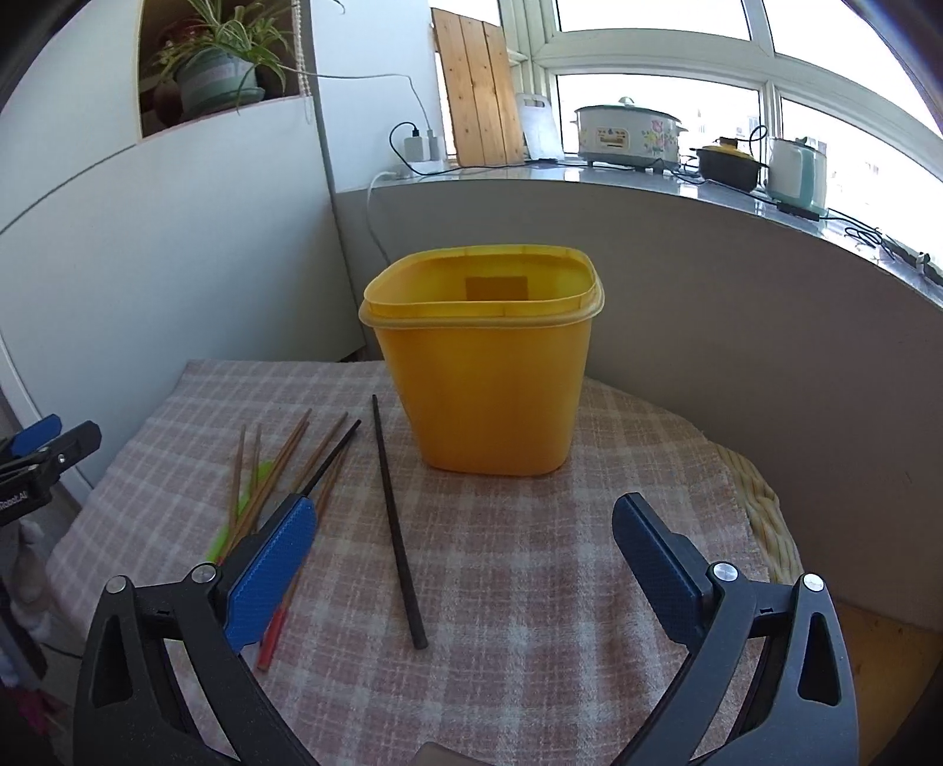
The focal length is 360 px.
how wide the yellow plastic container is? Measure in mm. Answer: 116
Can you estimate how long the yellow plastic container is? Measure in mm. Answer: 169
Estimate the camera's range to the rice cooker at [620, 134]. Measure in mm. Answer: 564
